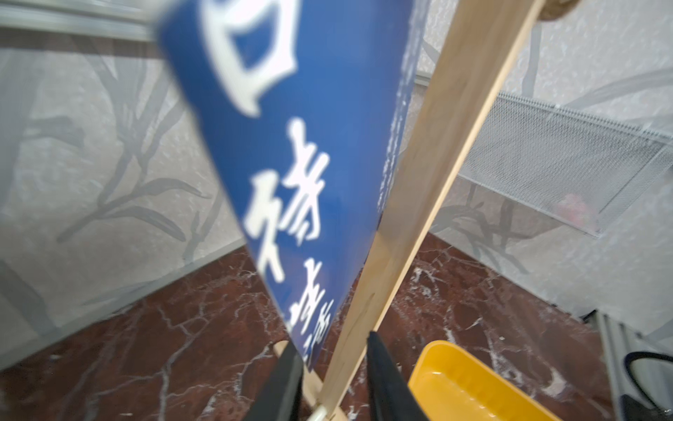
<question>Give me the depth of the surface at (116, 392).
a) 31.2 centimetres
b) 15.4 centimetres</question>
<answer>a</answer>
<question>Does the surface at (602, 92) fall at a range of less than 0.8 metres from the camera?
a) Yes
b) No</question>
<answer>a</answer>
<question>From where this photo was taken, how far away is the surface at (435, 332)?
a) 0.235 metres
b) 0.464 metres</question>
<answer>b</answer>
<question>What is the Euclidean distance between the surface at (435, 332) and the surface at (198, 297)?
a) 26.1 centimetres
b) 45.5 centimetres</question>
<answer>b</answer>
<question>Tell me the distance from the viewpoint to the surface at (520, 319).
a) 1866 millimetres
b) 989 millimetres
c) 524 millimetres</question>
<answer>c</answer>
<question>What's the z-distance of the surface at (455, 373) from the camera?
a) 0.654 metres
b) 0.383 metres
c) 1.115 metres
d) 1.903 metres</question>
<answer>b</answer>
